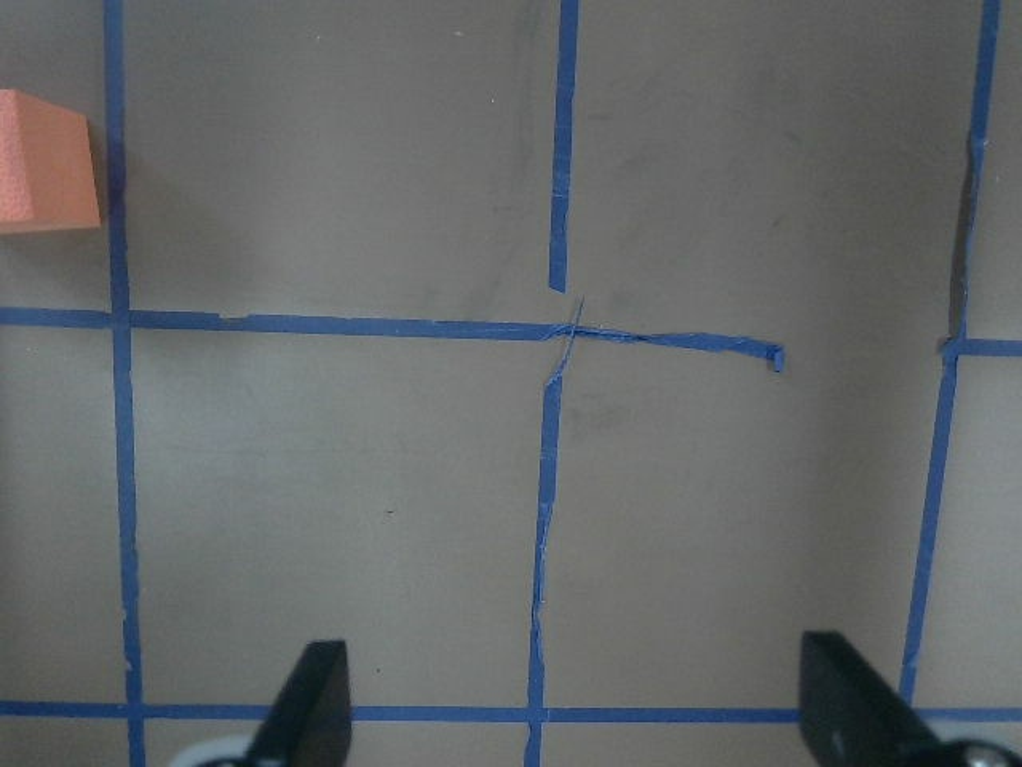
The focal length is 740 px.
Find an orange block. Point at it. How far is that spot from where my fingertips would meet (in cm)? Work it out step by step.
Where the fingertips would meet: at (569, 653), depth ≈ 16.0 cm
Orange block: at (48, 184), depth ≈ 35.8 cm
Ahead = object depth - fingertip depth = 35.8 - 16.0 = 19.8 cm
Right of the fingertips ≈ -23.8 cm
Down from the fingertips ≈ -15.6 cm
Straight-line distance = √(ahead² + right² + down²) = √(19.8² + (-23.8)² + (-15.6)²) = 34.7 cm
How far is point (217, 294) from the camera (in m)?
0.414
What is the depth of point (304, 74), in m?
0.398
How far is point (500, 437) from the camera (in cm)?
43.4
